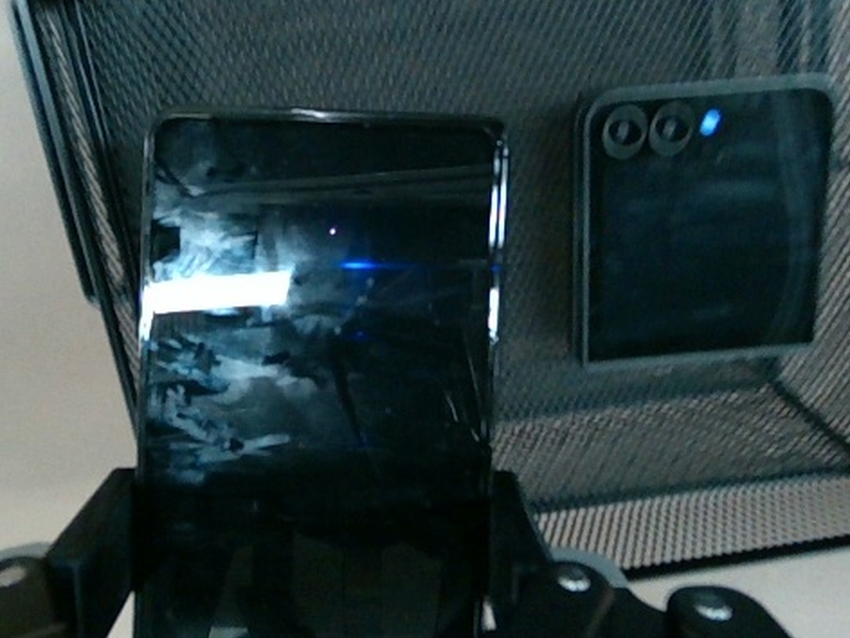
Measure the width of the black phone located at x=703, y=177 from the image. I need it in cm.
7.1 centimetres

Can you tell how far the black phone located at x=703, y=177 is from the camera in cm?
19.5 centimetres

